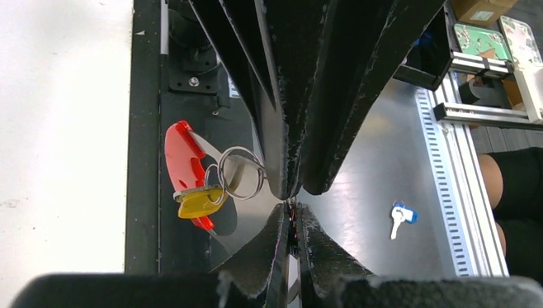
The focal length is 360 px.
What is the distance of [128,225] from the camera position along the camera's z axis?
44.2cm

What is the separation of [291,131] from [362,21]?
0.110 ft

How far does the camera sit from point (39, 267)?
0.40m

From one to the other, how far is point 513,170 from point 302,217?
0.85m

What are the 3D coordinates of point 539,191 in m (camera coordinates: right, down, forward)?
(0.626, 0.086, 0.781)

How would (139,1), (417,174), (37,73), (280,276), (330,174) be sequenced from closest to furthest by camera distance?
(280,276) → (330,174) → (37,73) → (139,1) → (417,174)

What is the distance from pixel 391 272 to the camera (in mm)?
529

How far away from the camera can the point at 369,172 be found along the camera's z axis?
0.58 meters

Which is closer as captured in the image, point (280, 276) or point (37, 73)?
point (280, 276)

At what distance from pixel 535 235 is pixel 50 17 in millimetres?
998

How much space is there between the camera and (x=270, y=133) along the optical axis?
109mm

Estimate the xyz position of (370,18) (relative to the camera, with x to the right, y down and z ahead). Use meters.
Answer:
(0.023, -0.031, 0.082)

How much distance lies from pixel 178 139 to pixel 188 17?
37.0 centimetres

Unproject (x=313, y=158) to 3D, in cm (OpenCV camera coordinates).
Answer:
(1.4, 0.1, 11.7)

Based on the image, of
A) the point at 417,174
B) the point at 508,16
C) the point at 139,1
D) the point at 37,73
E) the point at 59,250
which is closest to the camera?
the point at 59,250

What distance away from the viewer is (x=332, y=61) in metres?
0.10

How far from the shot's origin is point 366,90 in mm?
94

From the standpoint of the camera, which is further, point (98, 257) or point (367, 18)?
point (98, 257)

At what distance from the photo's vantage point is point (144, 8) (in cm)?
55.5

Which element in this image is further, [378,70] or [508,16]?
[508,16]

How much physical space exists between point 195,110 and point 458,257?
49.2 cm

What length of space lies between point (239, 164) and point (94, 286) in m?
0.12

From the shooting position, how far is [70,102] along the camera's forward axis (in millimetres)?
472
